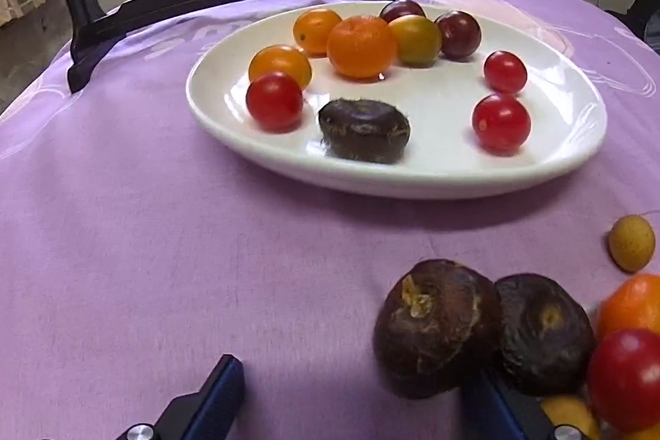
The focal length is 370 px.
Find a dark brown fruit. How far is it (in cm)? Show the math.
Position in the image: (440, 320)
Edge pixels: (384, 371), (489, 281)
Size in pixels = √((489 − 384)² + (371 − 281)²) = 138 px
Actual size ≈ 4.1 cm
Depth = focal length × actual size ÷ size in pixels = 370 × 4.1 ÷ 138 = 11.0 cm
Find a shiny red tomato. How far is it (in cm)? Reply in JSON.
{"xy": [273, 98], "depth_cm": 16.7}
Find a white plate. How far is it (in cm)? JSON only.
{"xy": [429, 171], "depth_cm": 12.2}
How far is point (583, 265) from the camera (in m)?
0.143
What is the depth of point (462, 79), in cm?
22.5
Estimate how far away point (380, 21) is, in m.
0.199
